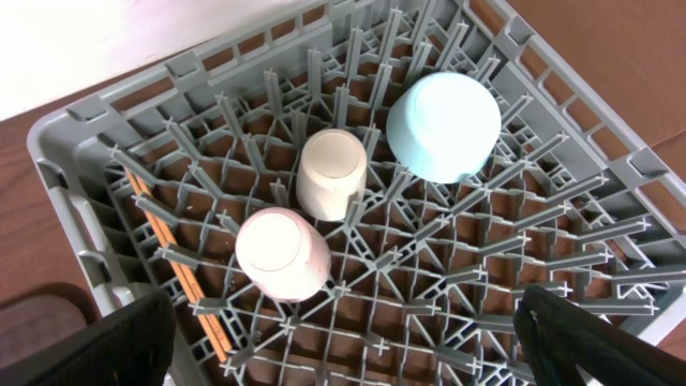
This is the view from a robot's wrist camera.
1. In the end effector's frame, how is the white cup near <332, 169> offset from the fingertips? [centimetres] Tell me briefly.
It's 0.8 centimetres left, 3.6 centimetres down and 20.7 centimetres forward.
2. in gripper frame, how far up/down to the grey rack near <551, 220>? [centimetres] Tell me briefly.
It's 12.1 centimetres down in the gripper's frame.
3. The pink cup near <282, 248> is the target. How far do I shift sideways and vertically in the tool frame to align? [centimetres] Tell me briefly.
Move 4.3 centimetres left and 7.1 centimetres down.
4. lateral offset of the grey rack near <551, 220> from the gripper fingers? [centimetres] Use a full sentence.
The arm's lateral step to align the jaws with the grey rack near <551, 220> is 23.7 centimetres right.
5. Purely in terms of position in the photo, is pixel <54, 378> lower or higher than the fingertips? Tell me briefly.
In the photo, pixel <54, 378> appears lower than the fingertips.
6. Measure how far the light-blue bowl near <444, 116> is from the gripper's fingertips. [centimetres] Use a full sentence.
The separation between the fingertips and the light-blue bowl near <444, 116> measures 28.3 centimetres.
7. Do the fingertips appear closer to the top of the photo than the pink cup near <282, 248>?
No.
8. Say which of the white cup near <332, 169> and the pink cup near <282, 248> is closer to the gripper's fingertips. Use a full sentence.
The jaws are nearer to one of the white cup near <332, 169> and the pink cup near <282, 248>, namely the pink cup.
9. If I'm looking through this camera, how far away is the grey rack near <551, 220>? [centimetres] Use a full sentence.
The grey rack near <551, 220> has a depth from the camera of 39.0 centimetres.
